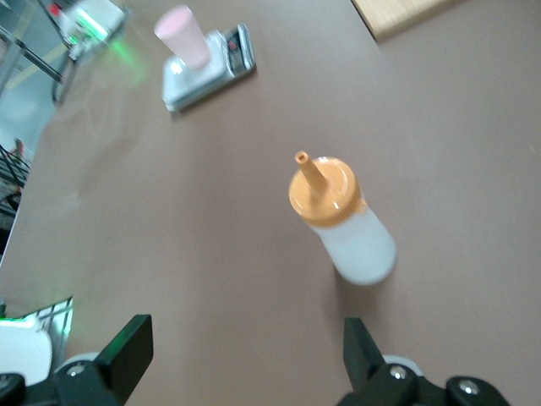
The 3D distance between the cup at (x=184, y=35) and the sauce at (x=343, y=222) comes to 0.507 meters.
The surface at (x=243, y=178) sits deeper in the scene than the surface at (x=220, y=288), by 0.072 meters.
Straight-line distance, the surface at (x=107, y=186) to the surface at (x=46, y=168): 0.297 meters.
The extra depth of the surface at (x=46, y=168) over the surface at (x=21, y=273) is 0.166 meters.
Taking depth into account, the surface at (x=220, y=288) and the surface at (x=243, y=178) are 0.172 meters apart.
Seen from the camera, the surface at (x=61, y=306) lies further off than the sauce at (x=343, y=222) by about 0.316 meters.
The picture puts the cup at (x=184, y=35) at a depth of 0.582 meters.
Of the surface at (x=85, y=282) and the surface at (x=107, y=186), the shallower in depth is the surface at (x=85, y=282).
